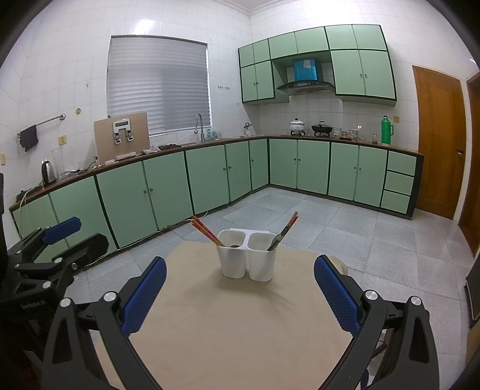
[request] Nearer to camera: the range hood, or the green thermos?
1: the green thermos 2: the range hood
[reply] 1
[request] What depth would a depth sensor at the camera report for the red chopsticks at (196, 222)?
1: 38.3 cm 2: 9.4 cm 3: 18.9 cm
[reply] 1
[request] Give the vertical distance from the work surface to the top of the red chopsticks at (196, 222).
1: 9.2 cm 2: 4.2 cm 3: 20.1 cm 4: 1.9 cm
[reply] 3
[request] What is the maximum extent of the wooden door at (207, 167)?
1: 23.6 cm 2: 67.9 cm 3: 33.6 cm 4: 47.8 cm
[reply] 2
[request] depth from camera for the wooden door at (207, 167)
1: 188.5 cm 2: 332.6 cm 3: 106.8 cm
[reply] 1
